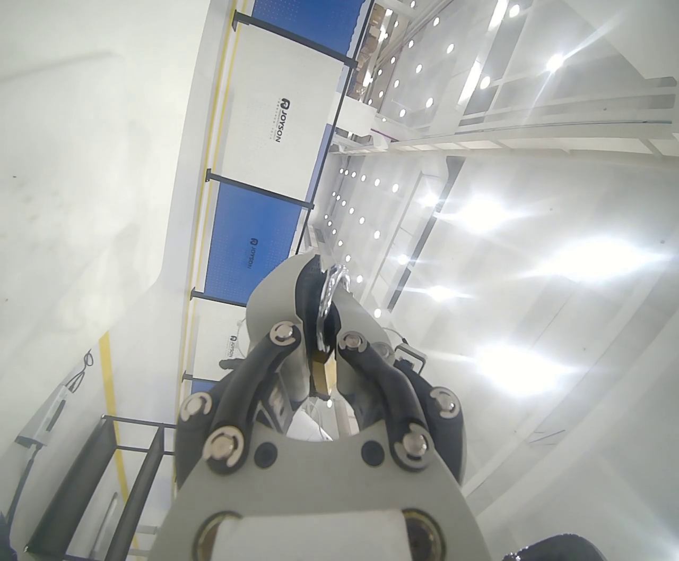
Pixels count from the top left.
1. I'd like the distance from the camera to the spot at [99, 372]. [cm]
152.8 cm
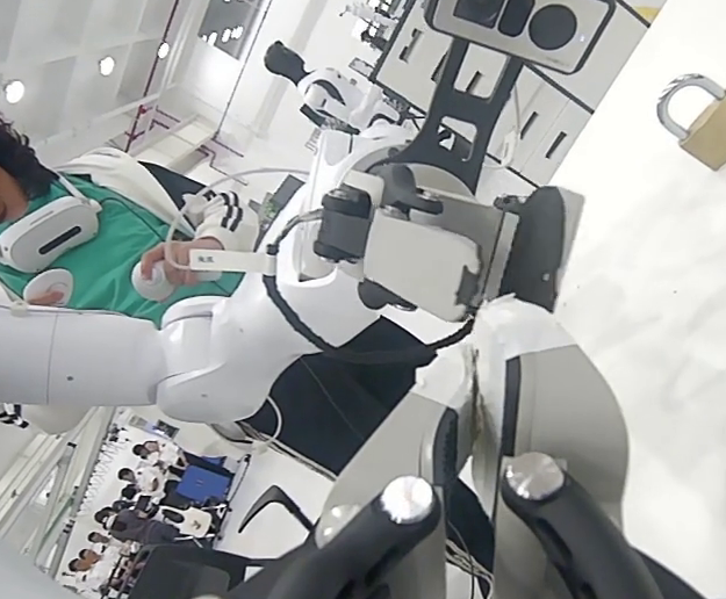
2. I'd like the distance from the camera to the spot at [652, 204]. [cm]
39.7 cm
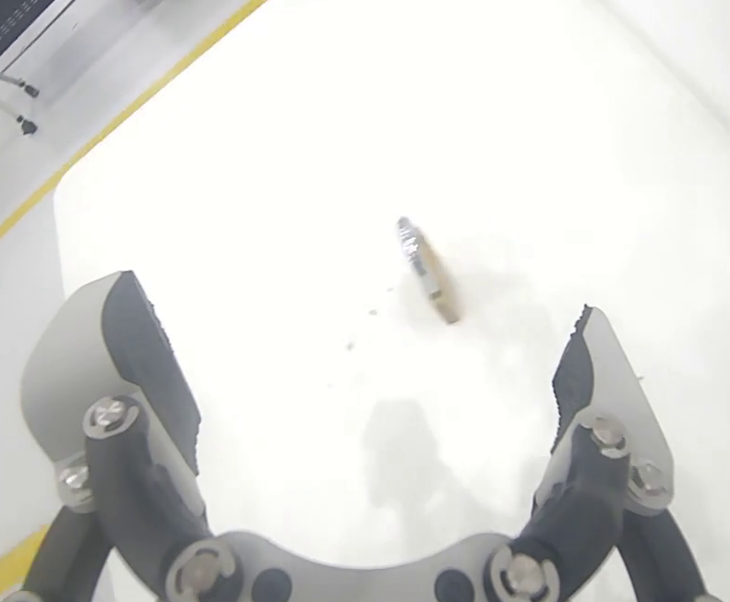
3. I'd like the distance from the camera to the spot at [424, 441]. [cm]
22.7 cm
